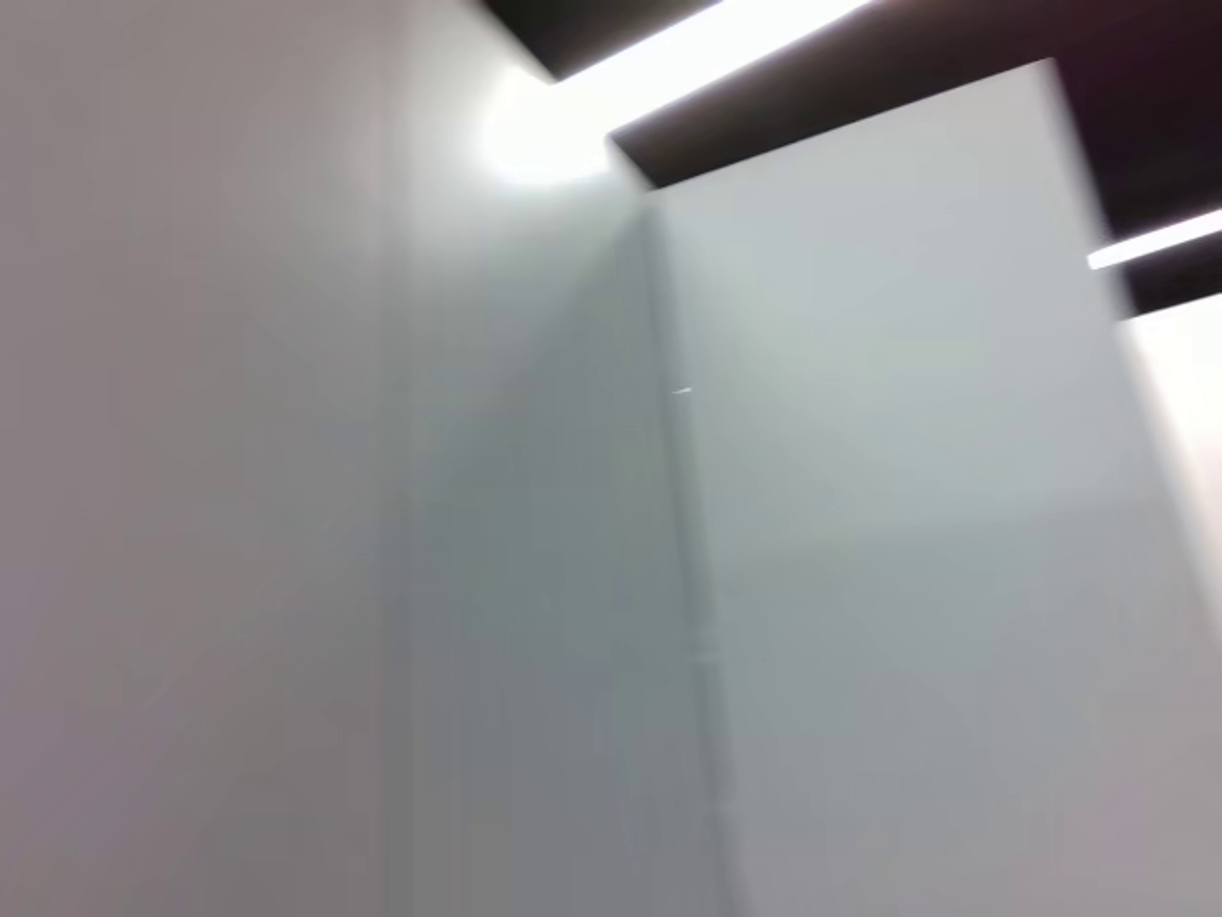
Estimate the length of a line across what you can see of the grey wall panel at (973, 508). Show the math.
Physical size ≈ 39.2 cm
Endpoints: (693, 543), (1166, 485)
Apparent size = √((1166 - 693)² + (543 - 485)²) = 477 px
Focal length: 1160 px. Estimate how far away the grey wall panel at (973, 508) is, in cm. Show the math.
Depth = focal length × physical size / apparent size = 1160 × 39.2 / 477 = 95.3 cm
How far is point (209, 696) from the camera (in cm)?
57.0
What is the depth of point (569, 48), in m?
2.59
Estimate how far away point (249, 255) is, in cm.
66.7
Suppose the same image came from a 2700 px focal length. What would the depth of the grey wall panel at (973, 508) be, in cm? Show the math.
Depth = focal length × physical size / apparent size = 2700 × 39.2 / 477 = 221.9 cm
